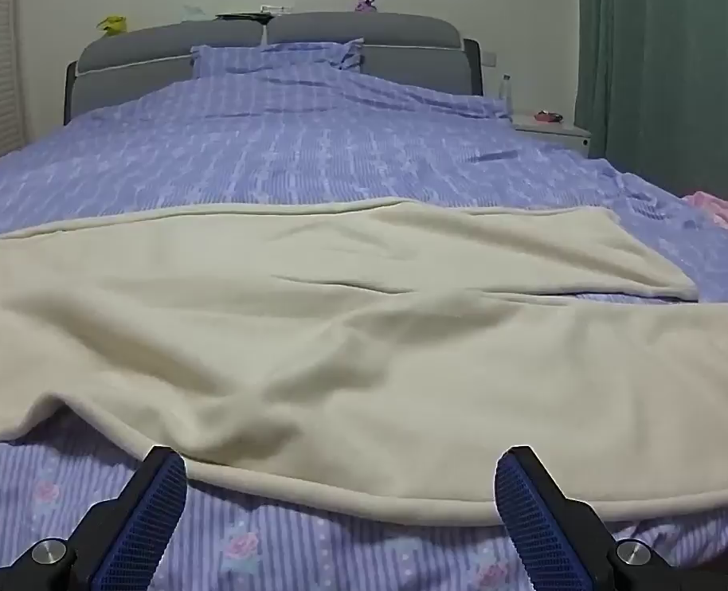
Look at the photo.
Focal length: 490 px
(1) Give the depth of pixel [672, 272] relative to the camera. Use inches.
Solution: about 20.5in
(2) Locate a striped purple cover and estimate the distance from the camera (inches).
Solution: [253, 150], 37.1in
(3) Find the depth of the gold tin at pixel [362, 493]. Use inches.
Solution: I can't see the gold tin here.
